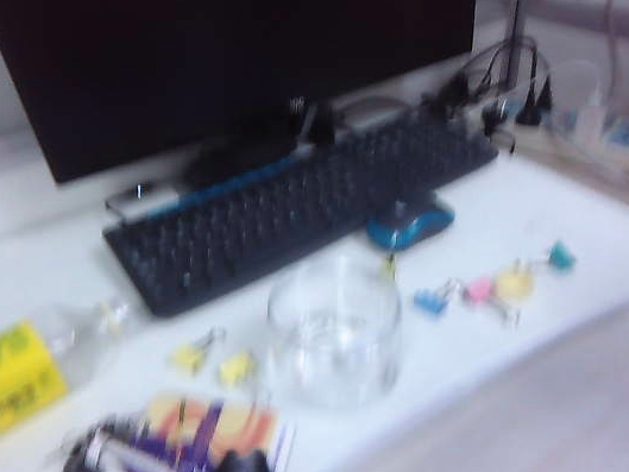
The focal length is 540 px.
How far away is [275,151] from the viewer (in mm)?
673

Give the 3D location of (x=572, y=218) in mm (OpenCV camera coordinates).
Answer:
(264, -18, 563)

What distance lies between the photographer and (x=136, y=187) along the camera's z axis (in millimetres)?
680

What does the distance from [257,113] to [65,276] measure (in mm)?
271

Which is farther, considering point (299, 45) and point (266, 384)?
point (299, 45)

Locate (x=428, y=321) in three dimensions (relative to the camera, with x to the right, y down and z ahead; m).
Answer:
(0.097, 0.073, 0.460)

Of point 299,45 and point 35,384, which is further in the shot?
point 299,45

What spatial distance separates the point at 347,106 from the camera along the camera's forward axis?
2.600 ft

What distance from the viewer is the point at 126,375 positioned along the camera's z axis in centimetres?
43.5

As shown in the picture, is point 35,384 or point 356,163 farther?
point 356,163

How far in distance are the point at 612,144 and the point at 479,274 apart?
0.367 m

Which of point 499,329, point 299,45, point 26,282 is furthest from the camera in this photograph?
point 299,45

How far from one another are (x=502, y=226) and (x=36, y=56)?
46.9 cm

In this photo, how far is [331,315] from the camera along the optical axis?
472 mm

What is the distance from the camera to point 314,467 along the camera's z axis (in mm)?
359

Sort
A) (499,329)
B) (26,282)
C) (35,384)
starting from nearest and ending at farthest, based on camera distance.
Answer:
(35,384) → (499,329) → (26,282)

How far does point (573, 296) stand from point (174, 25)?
0.442 meters

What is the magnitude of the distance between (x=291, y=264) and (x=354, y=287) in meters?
0.091

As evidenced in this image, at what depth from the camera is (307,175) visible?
2.025 ft

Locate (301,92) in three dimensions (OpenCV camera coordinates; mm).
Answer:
(-15, -167, 631)

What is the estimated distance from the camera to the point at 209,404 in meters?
0.396

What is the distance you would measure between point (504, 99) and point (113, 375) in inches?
26.29

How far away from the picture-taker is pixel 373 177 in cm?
61.5
